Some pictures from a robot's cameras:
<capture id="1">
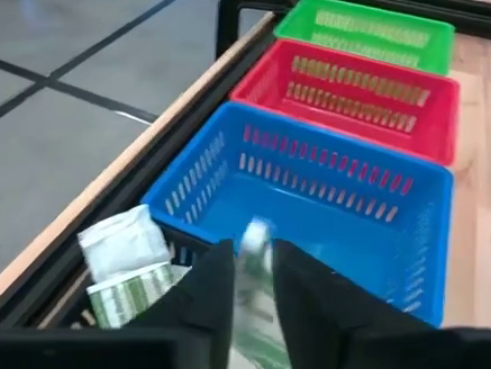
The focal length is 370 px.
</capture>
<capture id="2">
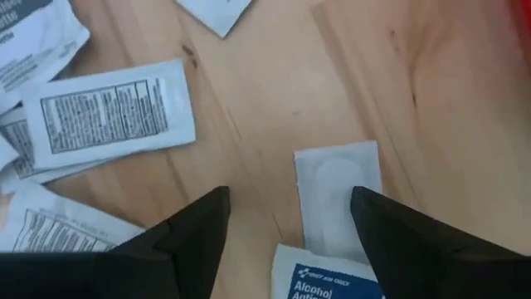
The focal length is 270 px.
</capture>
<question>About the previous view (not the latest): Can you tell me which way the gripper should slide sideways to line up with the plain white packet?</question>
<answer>left</answer>
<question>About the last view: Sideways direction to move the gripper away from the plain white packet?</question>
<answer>right</answer>
